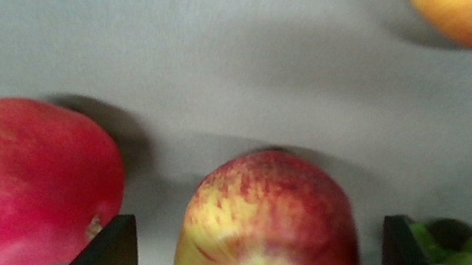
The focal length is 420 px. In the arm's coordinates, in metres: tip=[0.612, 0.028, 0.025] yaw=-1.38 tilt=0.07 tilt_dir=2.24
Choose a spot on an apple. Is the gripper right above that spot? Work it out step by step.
Apple: at (266, 245)
Where the gripper would land: (259, 240)
Error right in the picture ≈ 0.006 m
Error up in the picture ≈ 0.014 m
Picture right, in the arm's axes = (cos(yaw), sin(yaw)) = (cos(-1.38), sin(-1.38)) = (0.190, -0.982)
Picture up, in the arm's axes = (-sin(yaw), cos(yaw)) = (0.982, 0.190)
Move = error right * picture right + error up * picture up = 0.006 * (0.190, -0.982) + 0.014 * (0.982, 0.190) = (0.015, -0.003) m
Target = tip + move = (0.612, 0.028) + (0.015, -0.003) = (0.627, 0.025) m
Distance to move = sqrt(0.015^2 + (-0.003)^2) = 0.015 m
Lined up (within 0.02 m)? 0.015 < 0.02, so yes
